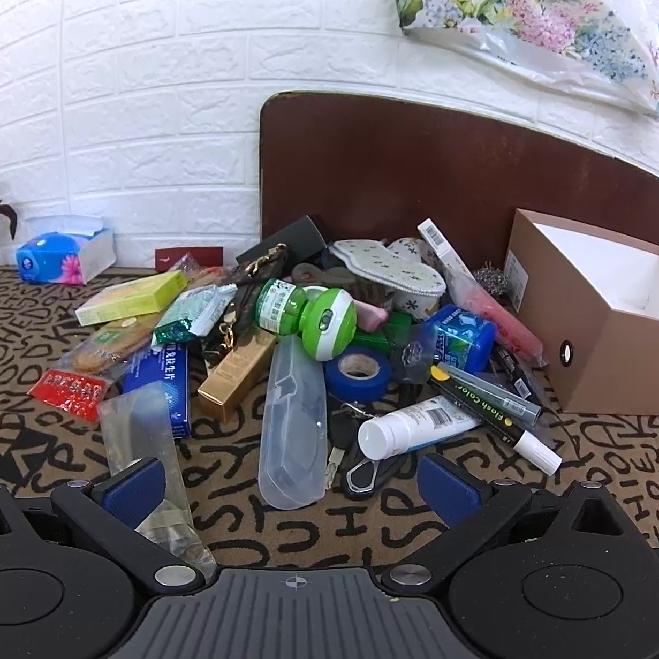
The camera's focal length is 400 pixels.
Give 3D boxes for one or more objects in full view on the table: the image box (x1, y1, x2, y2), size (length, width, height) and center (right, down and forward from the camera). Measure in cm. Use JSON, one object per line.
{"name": "clear plastic case", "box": [259, 335, 328, 510], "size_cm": [13.4, 4.4, 4.1], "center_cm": [-2.3, 6.5, 28.2]}
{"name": "white tube", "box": [358, 396, 481, 461], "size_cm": [10.7, 3.1, 4.3], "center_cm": [6.9, 7.2, 28.2]}

